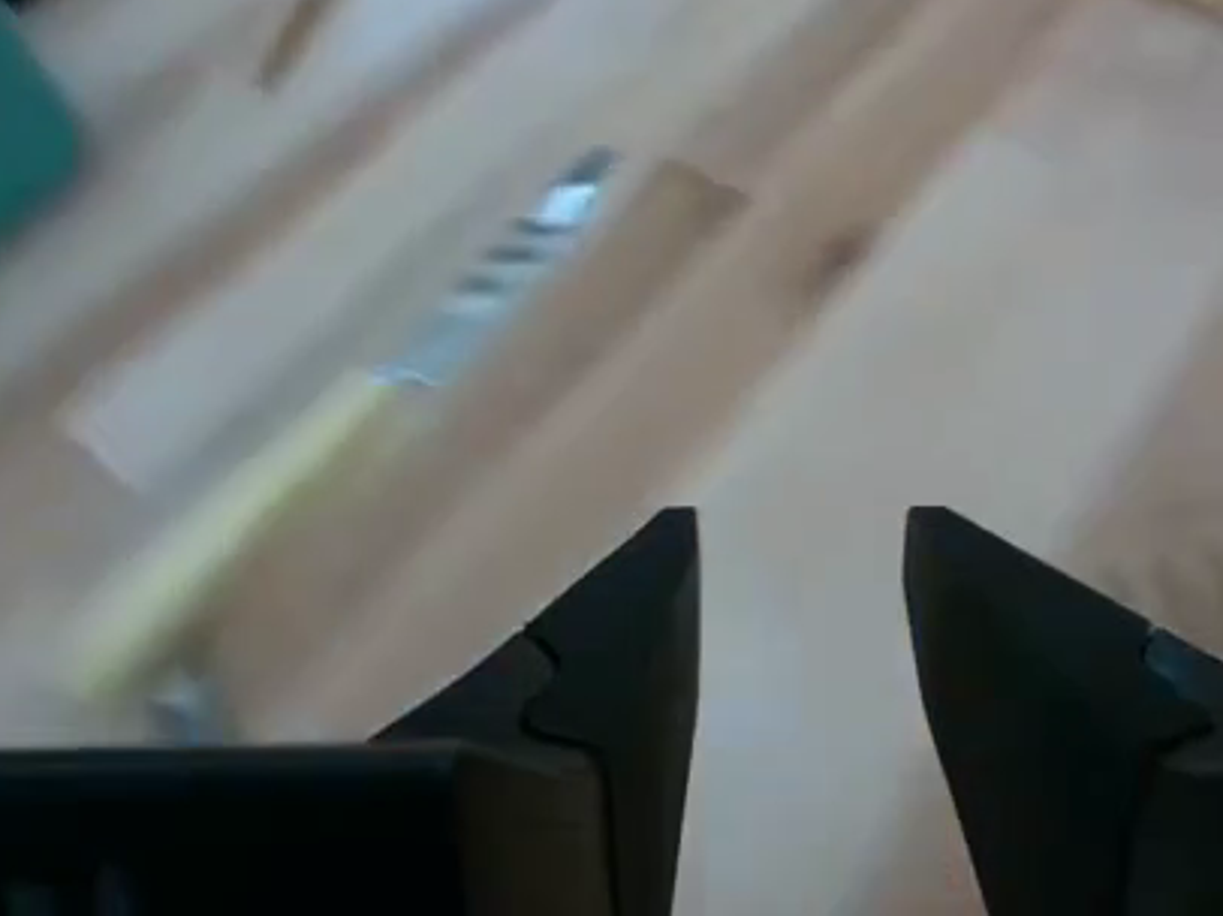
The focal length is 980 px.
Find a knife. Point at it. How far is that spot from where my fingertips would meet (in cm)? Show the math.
Where the fingertips would meet: at (804, 553), depth: about 11.0 cm
Knife: at (365, 414), depth: about 28.7 cm
Forward = object depth - fingertip depth = 28.7 - 11.0 = 17.7 cm
Right of the fingertips: about -11.3 cm
Down from the fingertips: about -1.0 cm
Total distance = sqrt(forward^2 + right^2 + down^2) = sqrt(17.7^2 + (-11.3)^2 + (-1.0)^2) = 21.0 cm
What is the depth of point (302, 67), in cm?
38.4
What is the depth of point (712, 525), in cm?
25.4
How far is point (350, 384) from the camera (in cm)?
29.5
